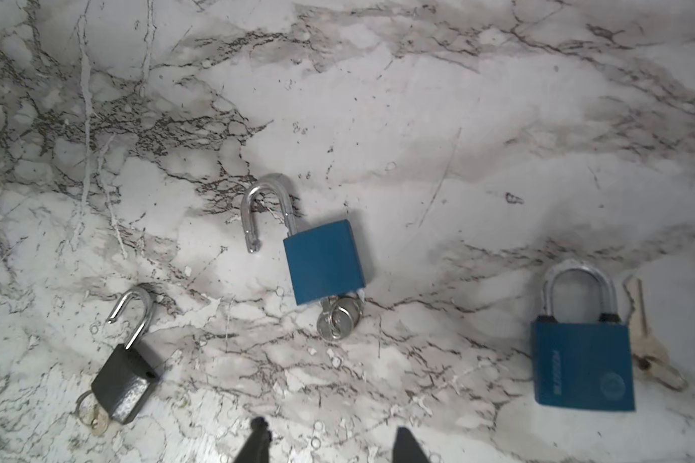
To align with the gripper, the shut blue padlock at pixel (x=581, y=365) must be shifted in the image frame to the left.
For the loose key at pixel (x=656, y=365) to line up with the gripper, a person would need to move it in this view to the left.
